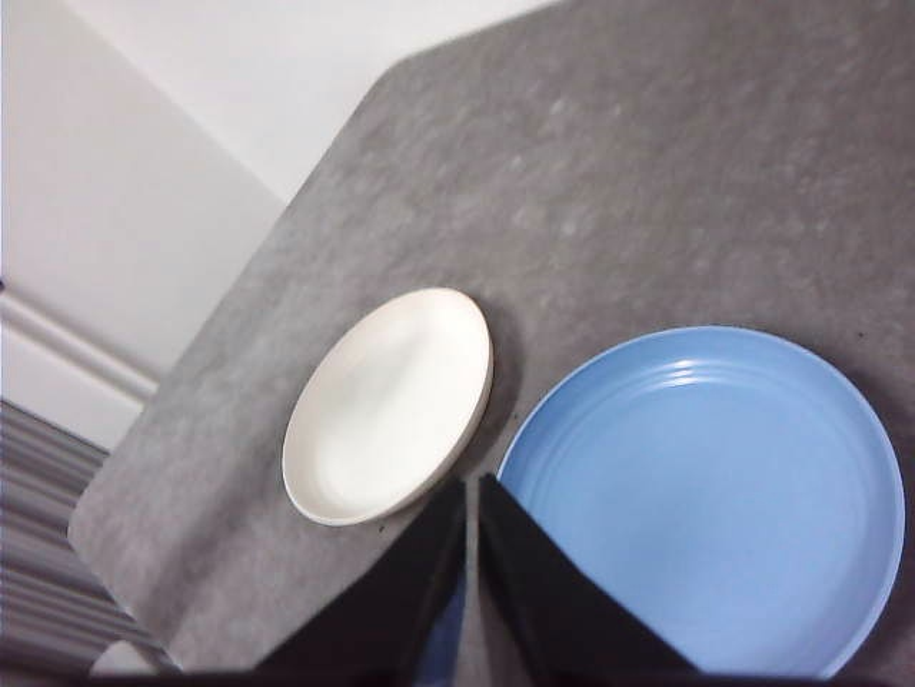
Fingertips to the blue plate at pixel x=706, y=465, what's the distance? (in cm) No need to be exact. 24 centimetres
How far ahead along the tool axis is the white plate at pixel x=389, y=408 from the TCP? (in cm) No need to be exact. 35 centimetres
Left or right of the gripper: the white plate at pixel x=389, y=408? left
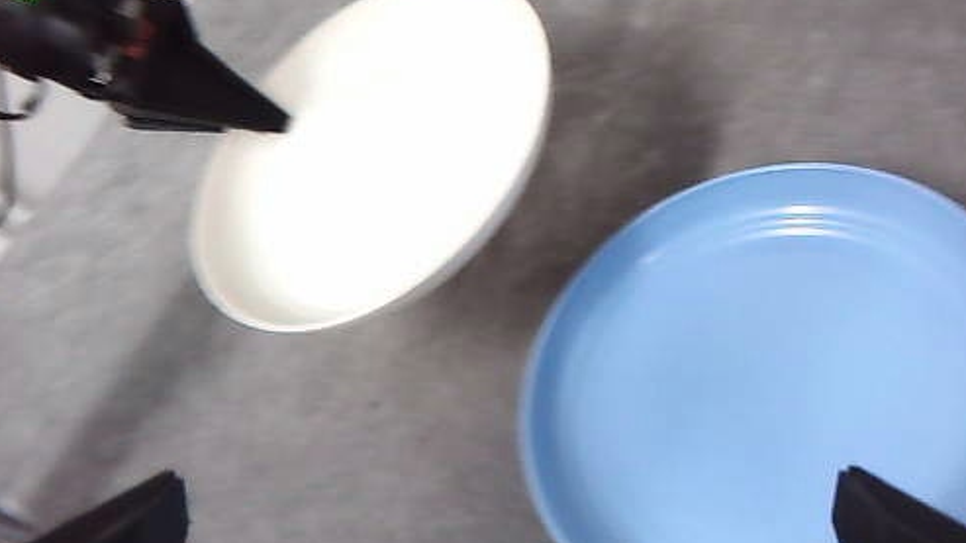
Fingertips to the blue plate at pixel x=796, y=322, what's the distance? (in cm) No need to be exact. 27 centimetres
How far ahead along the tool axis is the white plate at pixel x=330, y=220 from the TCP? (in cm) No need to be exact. 30 centimetres
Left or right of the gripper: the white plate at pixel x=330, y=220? left
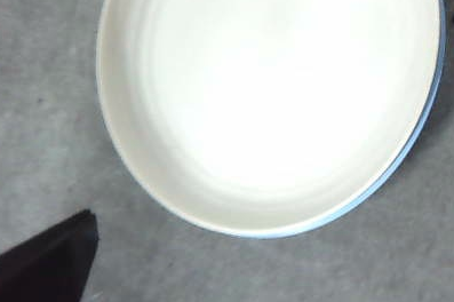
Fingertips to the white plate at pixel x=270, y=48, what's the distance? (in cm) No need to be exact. 19 centimetres
